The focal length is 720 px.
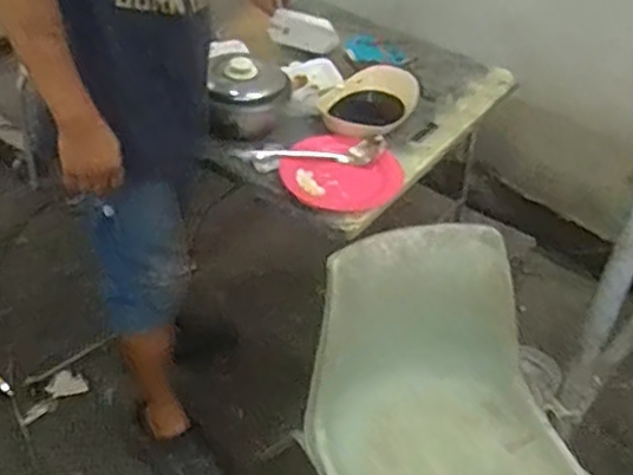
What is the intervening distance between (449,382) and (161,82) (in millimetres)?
789

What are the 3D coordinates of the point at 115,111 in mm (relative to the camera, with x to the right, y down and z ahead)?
(-343, -215, 1236)

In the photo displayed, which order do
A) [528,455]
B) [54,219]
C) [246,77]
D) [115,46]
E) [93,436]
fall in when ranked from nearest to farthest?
[115,46] < [528,455] < [246,77] < [93,436] < [54,219]

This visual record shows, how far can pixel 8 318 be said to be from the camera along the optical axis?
1921mm

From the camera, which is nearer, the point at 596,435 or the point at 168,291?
the point at 168,291

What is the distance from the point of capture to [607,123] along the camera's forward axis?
2159 millimetres

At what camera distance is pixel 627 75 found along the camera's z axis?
2.08 m

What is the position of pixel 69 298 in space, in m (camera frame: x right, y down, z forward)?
(-0.661, 0.162, 1.940)

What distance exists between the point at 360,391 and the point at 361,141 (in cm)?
52.3

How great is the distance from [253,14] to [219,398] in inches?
36.02

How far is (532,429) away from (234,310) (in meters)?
0.92

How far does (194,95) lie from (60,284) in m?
0.92

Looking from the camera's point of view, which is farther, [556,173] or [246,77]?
[556,173]

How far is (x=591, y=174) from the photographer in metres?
2.25

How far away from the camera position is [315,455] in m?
1.28

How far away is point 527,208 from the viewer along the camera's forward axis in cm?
241.3

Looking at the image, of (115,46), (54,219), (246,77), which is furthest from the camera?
(54,219)

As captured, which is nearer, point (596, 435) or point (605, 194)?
point (596, 435)

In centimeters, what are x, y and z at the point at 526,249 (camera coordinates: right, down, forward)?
(64.9, 3.8, 222.7)

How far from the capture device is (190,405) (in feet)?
5.52

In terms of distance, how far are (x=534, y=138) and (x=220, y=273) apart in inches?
42.47

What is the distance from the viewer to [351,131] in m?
1.59

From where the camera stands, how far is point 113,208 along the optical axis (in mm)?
1233
